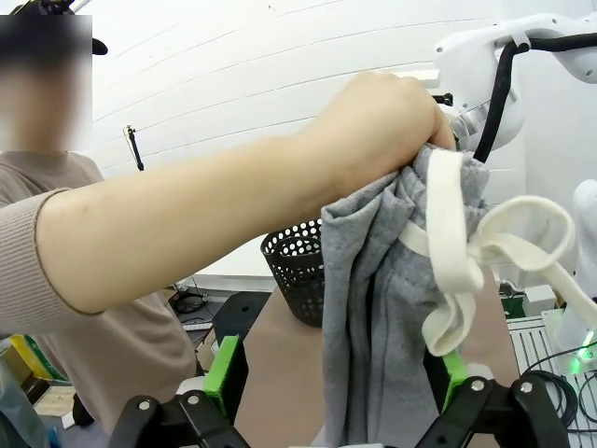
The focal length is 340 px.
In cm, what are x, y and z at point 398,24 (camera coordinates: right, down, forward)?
(49.7, -100.7, 140.9)

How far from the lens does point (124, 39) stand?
71.13 inches

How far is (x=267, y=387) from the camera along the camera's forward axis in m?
0.60

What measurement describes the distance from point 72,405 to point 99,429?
380 millimetres

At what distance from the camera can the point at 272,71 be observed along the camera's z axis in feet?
5.51

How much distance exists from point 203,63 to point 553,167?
201.2cm

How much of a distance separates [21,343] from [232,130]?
2.19 metres

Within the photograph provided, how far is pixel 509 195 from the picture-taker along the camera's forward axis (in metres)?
1.52

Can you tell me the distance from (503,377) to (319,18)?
1.71m

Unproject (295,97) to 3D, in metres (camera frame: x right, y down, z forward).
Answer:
(-0.017, -0.693, 1.702)

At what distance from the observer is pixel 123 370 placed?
1.622ft

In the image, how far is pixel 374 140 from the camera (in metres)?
0.18

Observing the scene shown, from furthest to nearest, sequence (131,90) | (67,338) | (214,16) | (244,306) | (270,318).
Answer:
(131,90) > (214,16) > (244,306) > (270,318) > (67,338)

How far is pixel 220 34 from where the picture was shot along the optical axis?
1659 mm

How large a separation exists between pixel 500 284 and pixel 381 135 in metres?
1.99

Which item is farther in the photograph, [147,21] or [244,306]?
[147,21]

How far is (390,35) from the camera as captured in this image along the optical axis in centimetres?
144.1

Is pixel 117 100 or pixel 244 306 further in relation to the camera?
pixel 117 100

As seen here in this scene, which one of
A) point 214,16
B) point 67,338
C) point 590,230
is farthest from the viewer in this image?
point 214,16

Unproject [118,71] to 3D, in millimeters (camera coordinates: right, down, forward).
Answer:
(-1239, -1082, 1923)

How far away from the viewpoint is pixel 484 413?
8.5 cm

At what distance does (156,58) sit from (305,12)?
3.246ft

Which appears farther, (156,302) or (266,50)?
(266,50)
